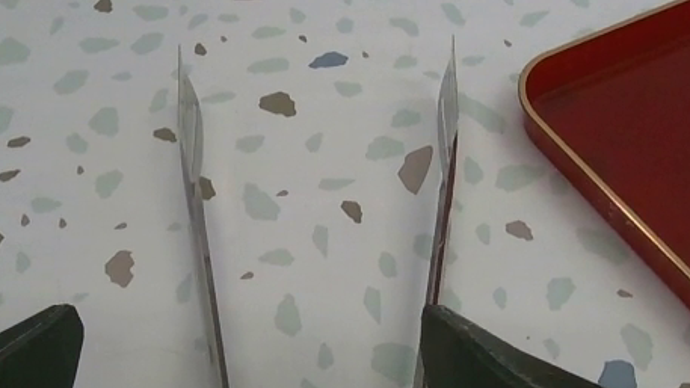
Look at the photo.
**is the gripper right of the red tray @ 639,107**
No.

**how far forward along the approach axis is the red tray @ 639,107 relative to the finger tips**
0.135 metres in the pointing direction.

